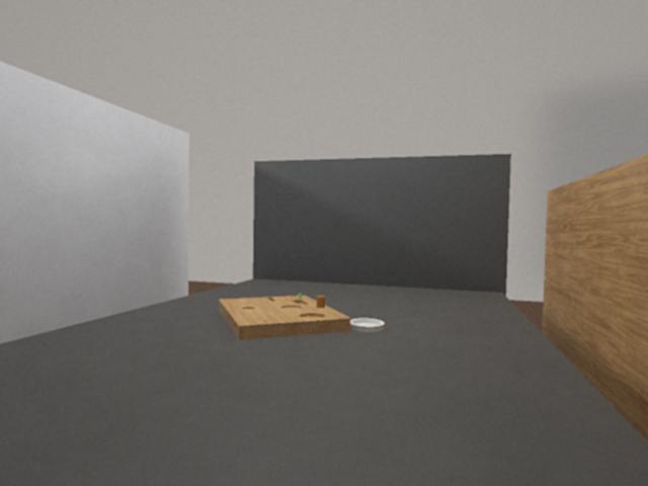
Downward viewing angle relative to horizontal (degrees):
2°
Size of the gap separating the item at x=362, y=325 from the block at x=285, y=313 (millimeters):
6 millimetres
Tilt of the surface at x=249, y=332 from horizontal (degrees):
90°
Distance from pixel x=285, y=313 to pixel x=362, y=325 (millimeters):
124 millimetres
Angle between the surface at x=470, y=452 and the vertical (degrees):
90°
